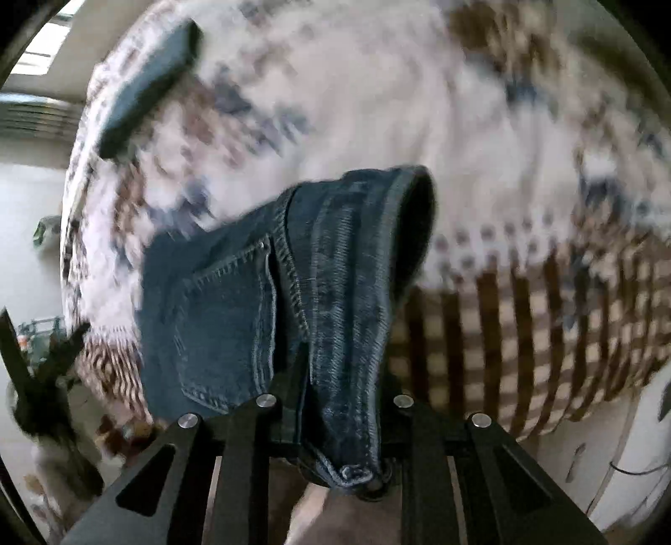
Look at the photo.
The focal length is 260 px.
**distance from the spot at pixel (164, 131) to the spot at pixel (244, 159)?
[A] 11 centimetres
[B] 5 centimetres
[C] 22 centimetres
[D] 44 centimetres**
C

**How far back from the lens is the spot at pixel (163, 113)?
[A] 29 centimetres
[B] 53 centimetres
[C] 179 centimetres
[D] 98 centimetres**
A

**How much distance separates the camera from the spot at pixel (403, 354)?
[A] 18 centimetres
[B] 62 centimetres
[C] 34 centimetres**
A

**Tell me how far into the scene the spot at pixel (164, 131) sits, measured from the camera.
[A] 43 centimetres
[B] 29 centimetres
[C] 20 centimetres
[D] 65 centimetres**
B

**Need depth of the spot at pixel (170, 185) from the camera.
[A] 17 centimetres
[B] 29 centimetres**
B

